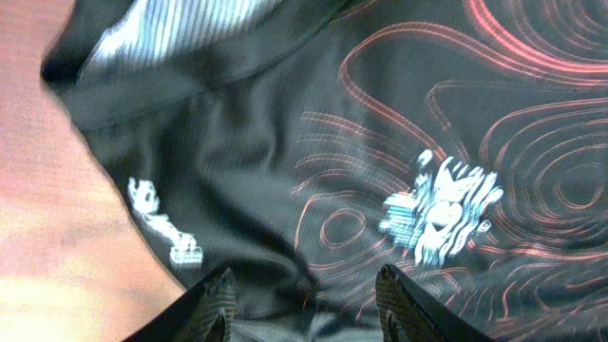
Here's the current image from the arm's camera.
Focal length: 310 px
distance from camera to the surface at [19, 85]? about 11.1 cm
How far does the camera sit from the surface at [438, 277]? about 21.0 cm
Could you work out the distance between the surface at [175, 29] and the surface at [438, 277]? about 21.1 cm
